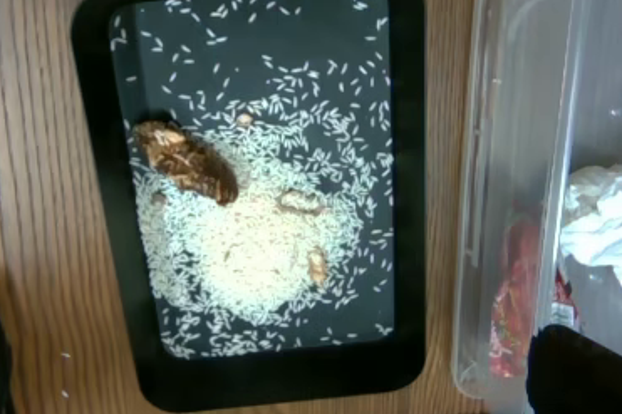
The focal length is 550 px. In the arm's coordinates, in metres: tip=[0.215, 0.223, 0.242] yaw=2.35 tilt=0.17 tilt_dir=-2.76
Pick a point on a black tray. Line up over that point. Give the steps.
Black tray: at (376, 362)
Going straight down, the gripper lands at: (244, 89)
Error right in the image ≈ 0.095 m
Error up in the image ≈ -0.200 m
Image right, in the arm's axes = (cos(yaw), sin(yaw)) = (cos(2.35), sin(2.35)) = (-0.703, 0.711)
Image up, in the arm's axes = (-sin(yaw), cos(yaw)) = (-0.711, -0.703)
Move = error right · image right + error up · image up = 0.095 · (-0.703, 0.711) + (-0.200) · (-0.711, -0.703) = (0.075, 0.208) m
Target = tip + move = (0.215, 0.223) + (0.075, 0.208) = (0.290, 0.431) m
Distance to move = √(0.075² + 0.208²) = 0.221 m
Lined up to begin with (within 0.02 m)? 0.221 ≥ 0.02, so no
